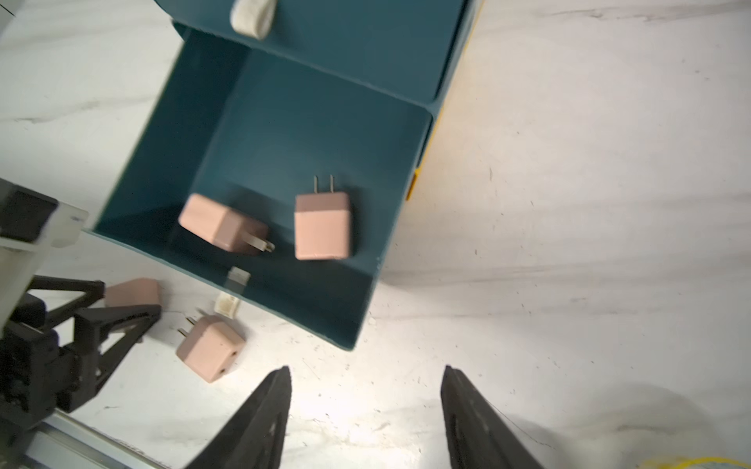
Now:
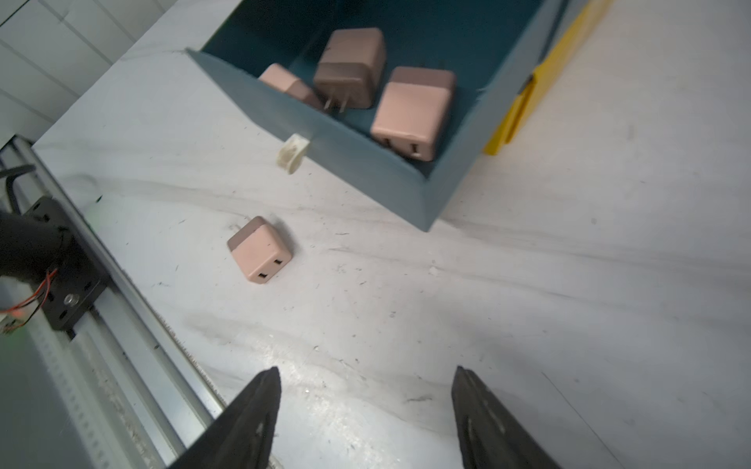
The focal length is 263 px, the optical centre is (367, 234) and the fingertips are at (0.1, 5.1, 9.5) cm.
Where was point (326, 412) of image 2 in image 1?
[312, 466]
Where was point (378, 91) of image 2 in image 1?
[288, 212]
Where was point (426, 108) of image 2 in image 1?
[334, 230]
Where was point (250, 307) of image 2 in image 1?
[217, 400]
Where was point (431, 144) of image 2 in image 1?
[345, 260]
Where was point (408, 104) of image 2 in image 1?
[319, 230]
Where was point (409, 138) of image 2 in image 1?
[329, 257]
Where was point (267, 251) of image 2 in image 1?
[221, 350]
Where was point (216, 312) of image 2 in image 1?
[181, 416]
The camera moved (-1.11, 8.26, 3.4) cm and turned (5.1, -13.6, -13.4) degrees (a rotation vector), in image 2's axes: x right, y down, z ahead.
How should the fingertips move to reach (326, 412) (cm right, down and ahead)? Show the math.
Same point in image 1: (312, 466)
Lens distortion: small, but non-square pixels can throw off triangulation
Depth ≈ 20.0 cm
Right of the camera ≈ -3.1 cm
Down from the camera ≈ 12.6 cm
From the fingertips = (right, down, depth) - fingertips = (-3.1, 12.6, 20.0) - (0.1, 5.1, 9.5) = (-3.2, 7.5, 10.5) cm
Is that point where the fingertips would close? no
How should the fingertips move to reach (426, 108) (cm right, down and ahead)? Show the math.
Same point in image 1: (334, 230)
Lens distortion: small
Without the rotation = (334, 230) rotated by (-5.1, 13.6, 13.4) degrees = (395, 253)
Disparity in y = 253 - 108 = 145 px
Pixels from centre = 253 - 234 = 19 px
Depth = (focal length * move down - pixels from centre * move ahead) / disparity = (263 * 8.26 - 19 * 3.4) / 145 = (2172.38 - 64.6) / 145 = 2107.78 / 145 = 14.5 cm
Right of the camera ≈ 3.3 cm
Down from the camera ≈ -6.5 cm
From the fingertips = (right, down, depth) - fingertips = (3.3, -6.5, 14.5) - (0.1, 5.1, 9.5) = (3.2, -11.6, 5.0) cm
Is that point where the fingertips would close? no
